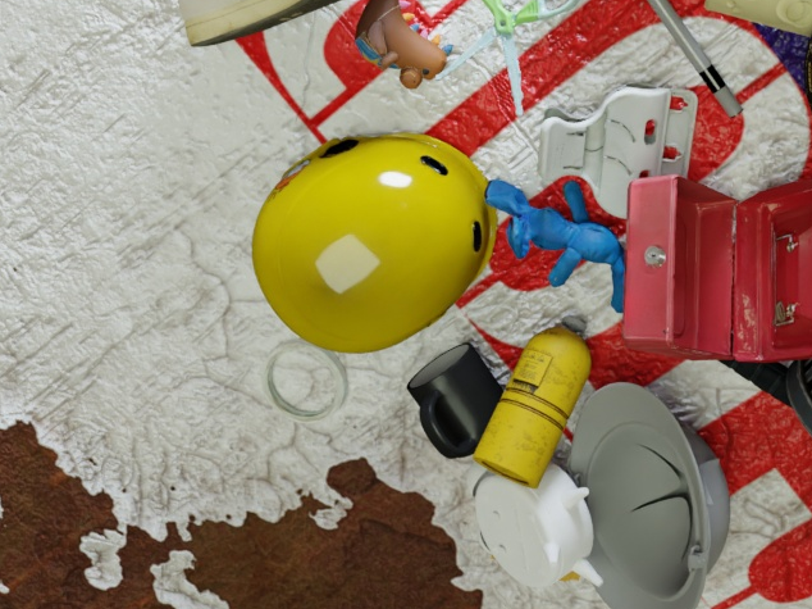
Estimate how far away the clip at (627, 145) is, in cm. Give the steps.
Endpoints: (538, 152), (691, 152)
Physical span ≈ 14.2 cm
Span in pixels = 691 − 538 = 153 px
Focal length ≈ 1180 px
Depth = focal length × physical span / span in pixels = 1180 × 14.2 / 153 = 109.5 cm
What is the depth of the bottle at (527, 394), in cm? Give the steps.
Endpoints: (577, 321), (503, 476)
Physical span ≈ 16.6 cm
Span in pixels = √((577 − 503)² + (476 − 321)²) = 172 px
Depth = focal length × physical span / span in pixels = 1180 × 16.6 / 172 = 113.9 cm
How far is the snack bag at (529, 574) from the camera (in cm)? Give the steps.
Endpoints: (494, 563), (578, 576)
Physical span ≈ 9.1 cm
Span in pixels = √((578 − 494)² + (576 − 563)²) = 85 px
Depth = focal length × physical span / span in pixels = 1180 × 9.1 / 85 = 126.3 cm
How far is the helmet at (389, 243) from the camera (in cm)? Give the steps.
Endpoints: (252, 240), (495, 240)
Physical span ≈ 23.0 cm
Span in pixels = 495 − 252 = 243 px
Depth = focal length × physical span / span in pixels = 1180 × 23.0 / 243 = 111.7 cm
